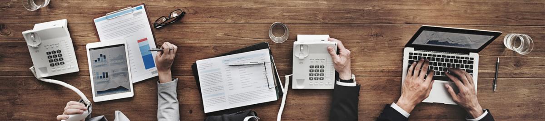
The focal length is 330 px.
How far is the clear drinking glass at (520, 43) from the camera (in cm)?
170.4
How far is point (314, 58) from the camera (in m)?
1.66
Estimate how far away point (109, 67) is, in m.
1.71
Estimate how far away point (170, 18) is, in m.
1.70
